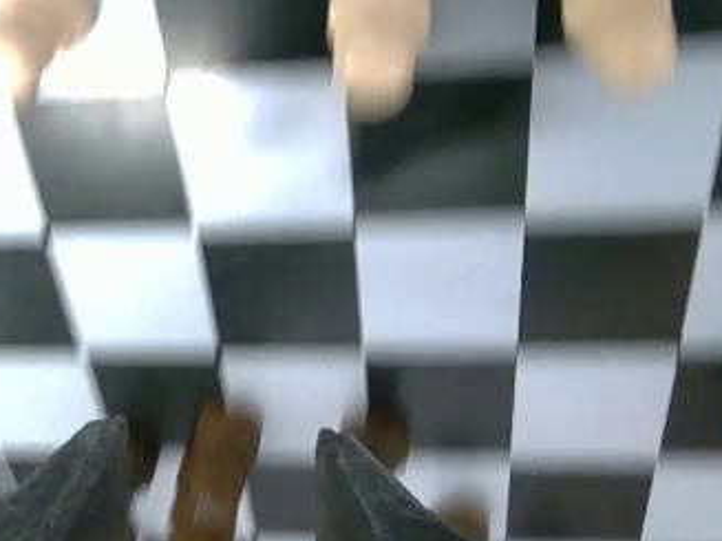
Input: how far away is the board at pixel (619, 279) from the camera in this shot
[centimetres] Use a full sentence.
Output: From where the picture was taken, the board at pixel (619, 279) is about 19.2 cm away.
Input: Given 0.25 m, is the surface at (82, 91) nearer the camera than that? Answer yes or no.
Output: Yes.
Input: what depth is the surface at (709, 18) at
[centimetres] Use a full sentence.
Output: Seen from the camera, the surface at (709, 18) lies at a depth of 16.1 cm.
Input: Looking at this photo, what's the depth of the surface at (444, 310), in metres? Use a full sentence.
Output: The z-distance from the camera to the surface at (444, 310) is 0.198 m.
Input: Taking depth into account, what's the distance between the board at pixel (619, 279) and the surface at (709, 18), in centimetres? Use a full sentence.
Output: The vector from the board at pixel (619, 279) to the surface at (709, 18) has a length of 5.1 cm.
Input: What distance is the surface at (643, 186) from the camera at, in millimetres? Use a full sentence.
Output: The distance from the camera to the surface at (643, 186) is 179 mm.
